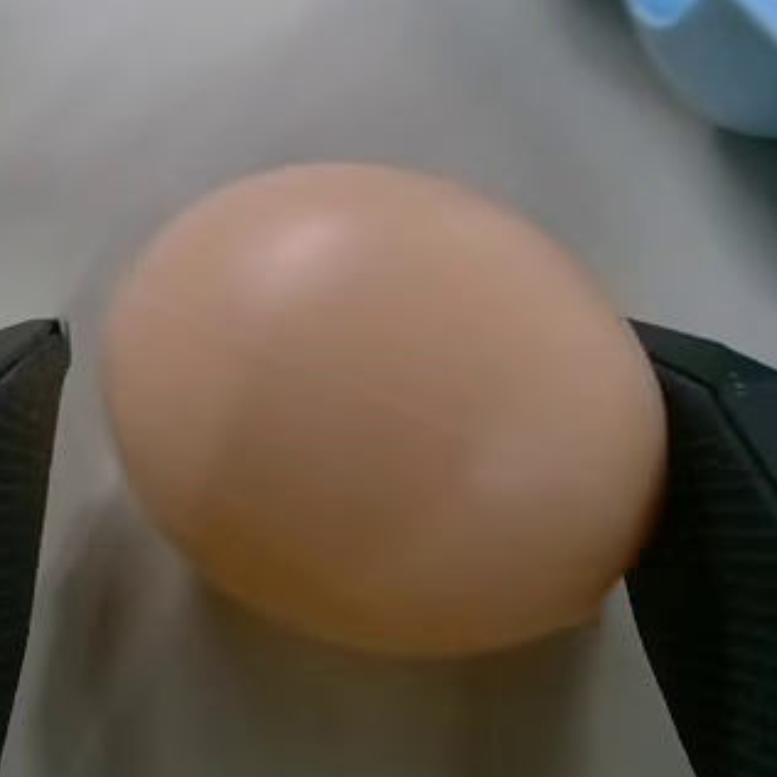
Looking at the egg located at column 387, row 409, how wide is it? A rough figure will do.
=> 45 mm
Depth reading at the egg located at column 387, row 409? A rough figure will do.
=> 71 mm
